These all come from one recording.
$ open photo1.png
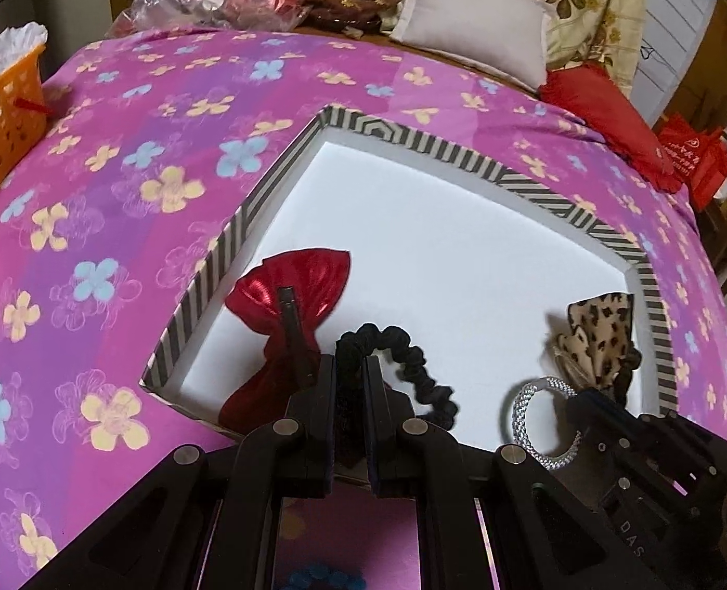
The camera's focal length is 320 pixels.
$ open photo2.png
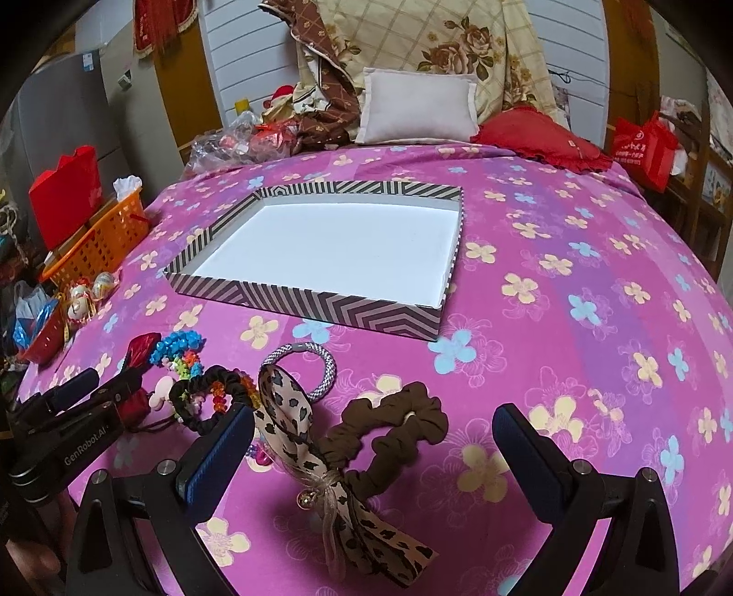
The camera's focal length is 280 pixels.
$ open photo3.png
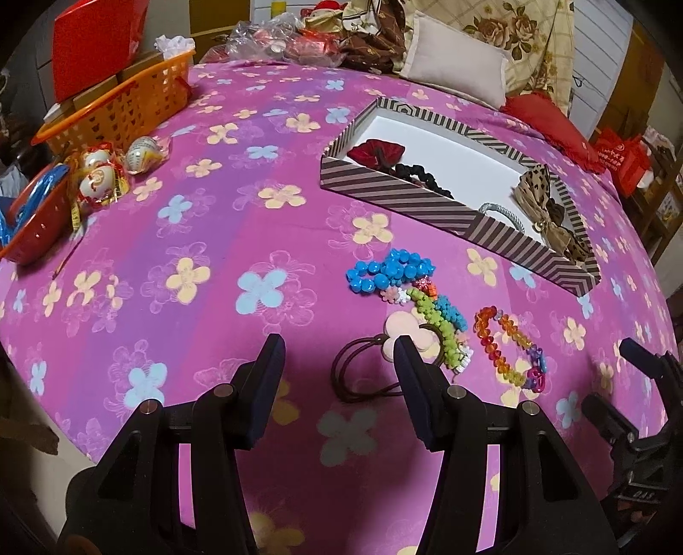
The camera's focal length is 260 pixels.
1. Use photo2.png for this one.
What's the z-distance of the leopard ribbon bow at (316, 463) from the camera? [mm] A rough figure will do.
141mm
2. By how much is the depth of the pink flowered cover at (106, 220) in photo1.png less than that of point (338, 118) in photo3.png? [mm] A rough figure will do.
166mm
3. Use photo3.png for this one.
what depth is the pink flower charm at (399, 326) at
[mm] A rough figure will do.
170mm
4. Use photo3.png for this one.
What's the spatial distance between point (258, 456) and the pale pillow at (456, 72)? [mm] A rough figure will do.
1058mm
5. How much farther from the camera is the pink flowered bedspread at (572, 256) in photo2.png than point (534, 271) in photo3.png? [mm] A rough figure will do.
48mm
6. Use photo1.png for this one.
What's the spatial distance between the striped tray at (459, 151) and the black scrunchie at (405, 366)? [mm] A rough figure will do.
165mm
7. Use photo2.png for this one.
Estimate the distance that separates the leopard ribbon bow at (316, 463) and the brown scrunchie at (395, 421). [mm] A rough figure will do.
51mm
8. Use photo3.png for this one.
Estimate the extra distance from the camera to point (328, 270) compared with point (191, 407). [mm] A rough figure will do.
126mm
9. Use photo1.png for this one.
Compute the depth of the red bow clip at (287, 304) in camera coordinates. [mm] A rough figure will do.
145mm
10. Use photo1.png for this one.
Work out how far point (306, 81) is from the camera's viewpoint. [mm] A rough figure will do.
305mm
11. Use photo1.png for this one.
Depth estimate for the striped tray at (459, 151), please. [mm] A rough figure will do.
219mm
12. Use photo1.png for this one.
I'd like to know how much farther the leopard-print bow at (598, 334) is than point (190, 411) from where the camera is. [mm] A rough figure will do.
28mm
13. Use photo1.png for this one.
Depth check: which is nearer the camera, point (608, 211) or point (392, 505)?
point (392, 505)
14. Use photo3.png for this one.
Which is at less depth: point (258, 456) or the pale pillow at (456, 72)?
point (258, 456)
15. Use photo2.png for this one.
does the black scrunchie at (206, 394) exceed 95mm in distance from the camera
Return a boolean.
true
